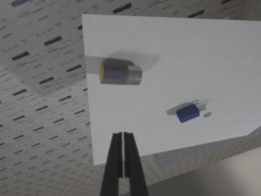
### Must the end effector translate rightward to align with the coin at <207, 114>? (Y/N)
Y

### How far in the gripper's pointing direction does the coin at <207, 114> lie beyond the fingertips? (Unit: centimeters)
approx. 22.0 cm

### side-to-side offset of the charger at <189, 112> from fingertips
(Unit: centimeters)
13.7 cm right

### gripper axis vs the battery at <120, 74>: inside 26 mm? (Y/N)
Y

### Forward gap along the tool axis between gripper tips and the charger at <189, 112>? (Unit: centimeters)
approx. 17.2 cm

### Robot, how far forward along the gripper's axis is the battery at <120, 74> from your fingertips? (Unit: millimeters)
approx. 95 mm

